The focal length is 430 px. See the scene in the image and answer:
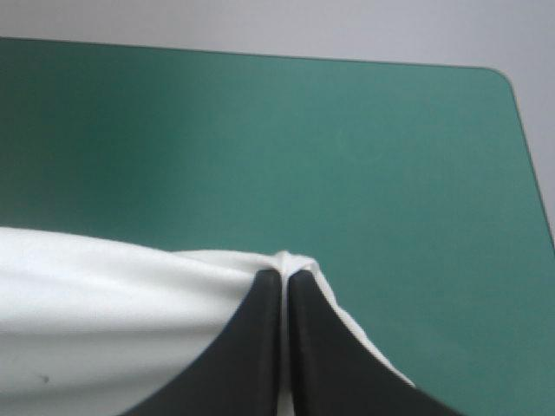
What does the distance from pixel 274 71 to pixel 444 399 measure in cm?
42.3

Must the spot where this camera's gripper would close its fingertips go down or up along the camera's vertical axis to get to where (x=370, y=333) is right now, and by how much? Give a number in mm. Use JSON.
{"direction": "down", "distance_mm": 111}

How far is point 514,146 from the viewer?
54.3 centimetres

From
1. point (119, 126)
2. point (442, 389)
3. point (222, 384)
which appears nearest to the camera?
point (222, 384)

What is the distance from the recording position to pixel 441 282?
0.452 m

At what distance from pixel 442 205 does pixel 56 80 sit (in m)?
0.493

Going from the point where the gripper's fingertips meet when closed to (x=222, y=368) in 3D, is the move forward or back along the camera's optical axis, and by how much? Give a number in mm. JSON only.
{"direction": "back", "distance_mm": 50}

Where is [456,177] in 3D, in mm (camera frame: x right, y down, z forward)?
(215, -13, 514)

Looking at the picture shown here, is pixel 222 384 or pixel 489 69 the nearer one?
pixel 222 384

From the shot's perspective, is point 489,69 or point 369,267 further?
point 489,69

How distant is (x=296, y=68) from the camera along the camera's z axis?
22.81 inches

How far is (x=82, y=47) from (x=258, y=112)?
0.826 ft

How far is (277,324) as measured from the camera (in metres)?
0.096

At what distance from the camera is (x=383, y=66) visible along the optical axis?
59.3 centimetres

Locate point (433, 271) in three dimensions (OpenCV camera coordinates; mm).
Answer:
(166, 89, 457)

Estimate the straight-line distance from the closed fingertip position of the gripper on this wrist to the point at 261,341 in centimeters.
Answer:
4.1

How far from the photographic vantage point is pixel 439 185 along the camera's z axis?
507 mm

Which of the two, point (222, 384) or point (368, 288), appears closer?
point (222, 384)

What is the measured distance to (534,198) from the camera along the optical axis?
0.509 m

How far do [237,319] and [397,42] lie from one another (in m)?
0.604

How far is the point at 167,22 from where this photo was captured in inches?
23.70

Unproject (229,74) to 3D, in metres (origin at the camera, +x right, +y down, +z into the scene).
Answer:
(-0.062, -0.150, 0.566)

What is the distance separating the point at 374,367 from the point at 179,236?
0.402 meters

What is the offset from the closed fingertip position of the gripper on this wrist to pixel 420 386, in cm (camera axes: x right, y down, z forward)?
(13.2, 15.3, 28.0)

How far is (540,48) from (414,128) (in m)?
0.263

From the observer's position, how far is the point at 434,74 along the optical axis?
0.591 m

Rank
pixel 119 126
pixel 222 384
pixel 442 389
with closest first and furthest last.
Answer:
pixel 222 384
pixel 442 389
pixel 119 126
